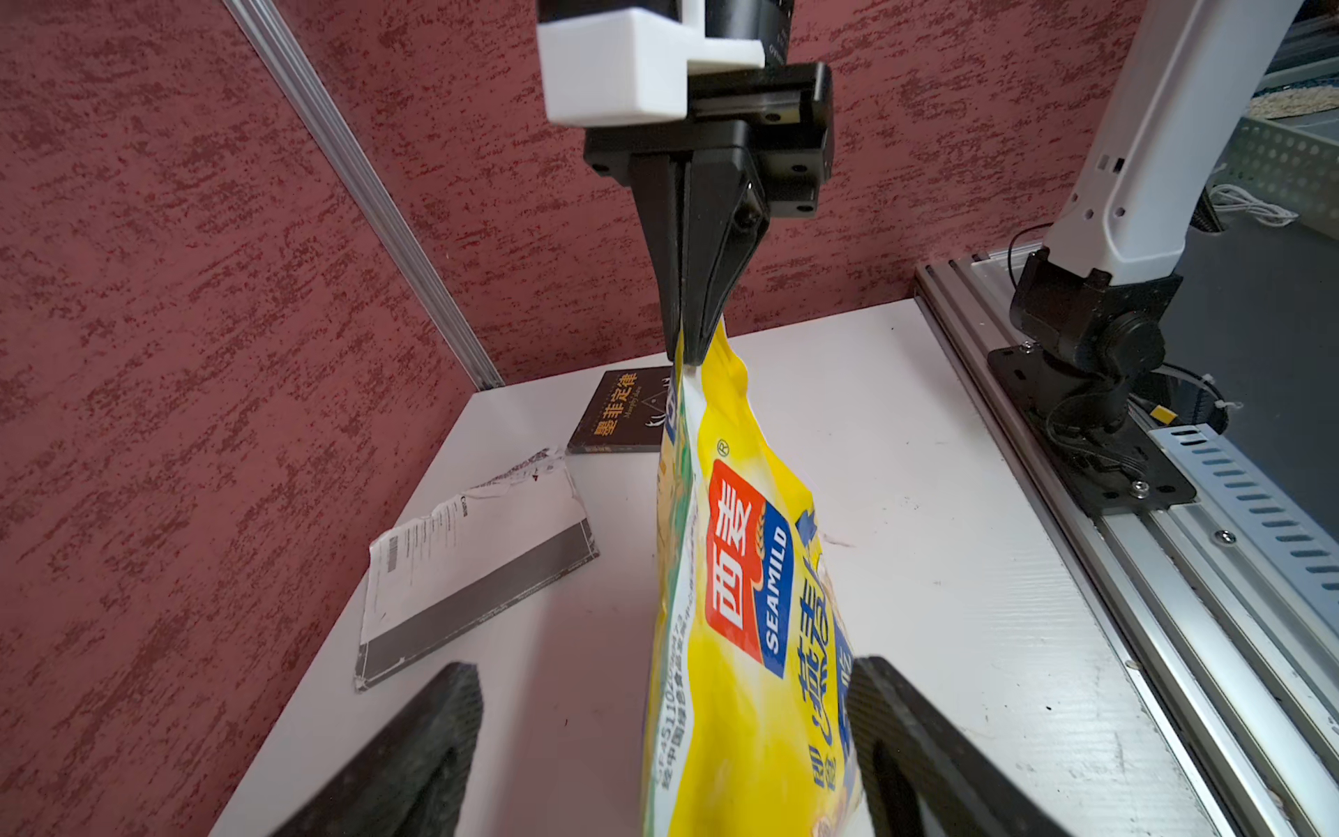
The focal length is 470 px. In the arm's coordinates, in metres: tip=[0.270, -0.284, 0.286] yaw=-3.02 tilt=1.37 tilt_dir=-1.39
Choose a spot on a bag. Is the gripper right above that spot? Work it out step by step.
Bag: pixel (750, 748)
Spot straight below the gripper: (753, 813)
Gap right in the image ≈ 0.003 m
Gap up in the image ≈ 0.016 m
Image right, in the arm's axes = (cos(yaw), sin(yaw)) = (cos(-3.02), sin(-3.02)) = (-0.993, -0.121)
Image up, in the arm's axes = (-sin(yaw), cos(yaw)) = (0.121, -0.993)
Move = gap right × image right + gap up × image up = 0.003 × (-0.993, -0.121) + 0.016 × (0.121, -0.993) = (-0.001, -0.016) m
New position = tip + move = (0.270, -0.284) + (-0.001, -0.016) = (0.269, -0.300) m
Length of the move = √((-0.001)² + (-0.016)²) = 0.016 m
Lined up (within 0.02 m)? 0.016 < 0.02, so yes
